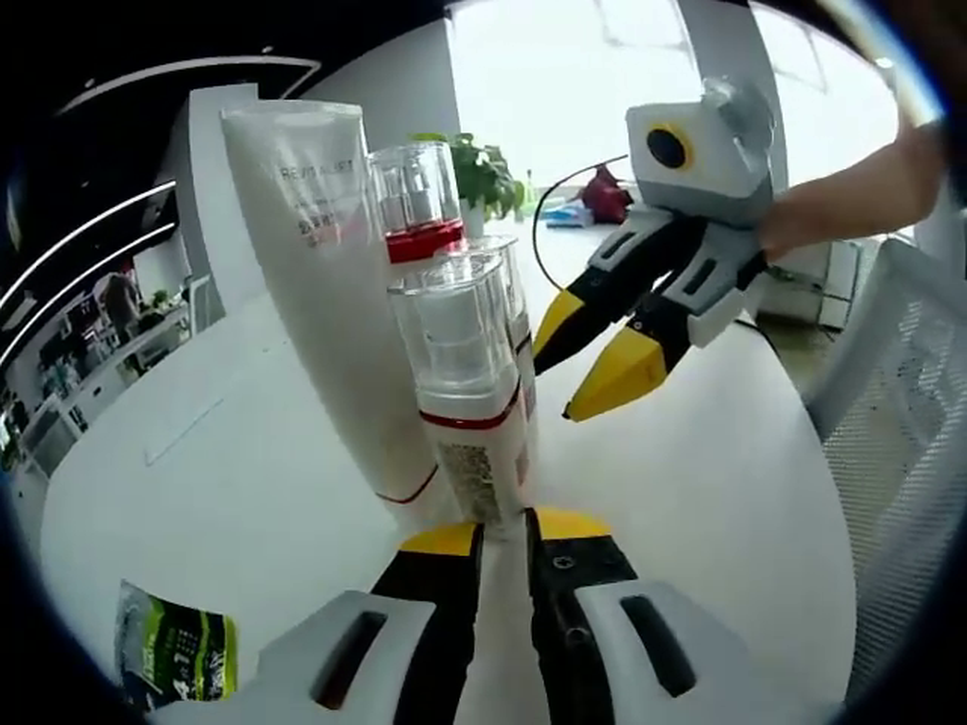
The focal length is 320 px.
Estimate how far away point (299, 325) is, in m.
0.08
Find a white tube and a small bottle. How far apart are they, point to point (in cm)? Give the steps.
White tube: at (296, 151), depth ≈ 6.4 cm
Small bottle: at (451, 305), depth ≈ 7.0 cm
Difference across the image ≈ 6.6 cm
Depth difference = 7.0 − 6.4 = 0.6 cm
Straight-line distance = √(difference across the image² + depth difference²) = √(6.6² + 0.6²) = 6.6 cm
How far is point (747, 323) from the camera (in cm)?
26.9
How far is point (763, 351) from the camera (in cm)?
22.8
